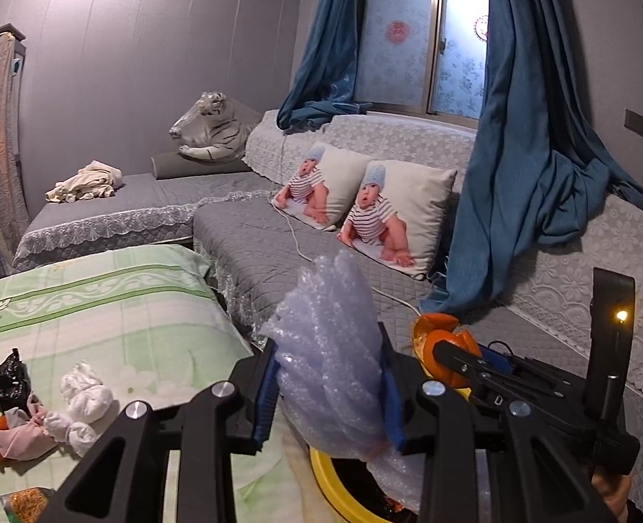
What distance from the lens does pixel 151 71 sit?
1.57 meters

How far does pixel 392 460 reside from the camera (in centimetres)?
10.0

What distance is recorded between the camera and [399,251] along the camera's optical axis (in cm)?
96.2

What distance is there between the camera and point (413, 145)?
3.788 feet

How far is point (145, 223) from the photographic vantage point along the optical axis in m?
1.20

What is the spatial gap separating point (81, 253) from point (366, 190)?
131.0cm

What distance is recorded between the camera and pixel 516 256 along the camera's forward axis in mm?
747

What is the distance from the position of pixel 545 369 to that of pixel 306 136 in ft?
5.72

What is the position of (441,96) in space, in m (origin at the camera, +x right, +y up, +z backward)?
(0.704, 0.979, -1.447)

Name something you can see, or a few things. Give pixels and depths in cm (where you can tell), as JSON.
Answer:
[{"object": "peel", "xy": [442, 372]}, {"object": "yellow-rimmed trash bin", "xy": [341, 496], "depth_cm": 22.6}, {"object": "black wrapper", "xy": [8, 379]}, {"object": "plush white tiger", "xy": [212, 127], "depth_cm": 190.1}, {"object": "green-patterned table", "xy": [135, 319], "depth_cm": 39.2}]

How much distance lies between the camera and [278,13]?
6.145 feet

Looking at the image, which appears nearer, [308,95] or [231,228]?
[231,228]

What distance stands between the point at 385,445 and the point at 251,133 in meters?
2.34

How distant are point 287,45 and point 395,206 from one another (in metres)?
2.12

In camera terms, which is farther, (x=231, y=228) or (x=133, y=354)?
(x=231, y=228)

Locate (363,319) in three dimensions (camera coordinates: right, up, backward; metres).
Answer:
(0.015, -0.021, -0.105)

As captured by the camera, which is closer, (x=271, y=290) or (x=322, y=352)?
(x=322, y=352)

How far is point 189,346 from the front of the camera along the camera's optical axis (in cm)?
37.2
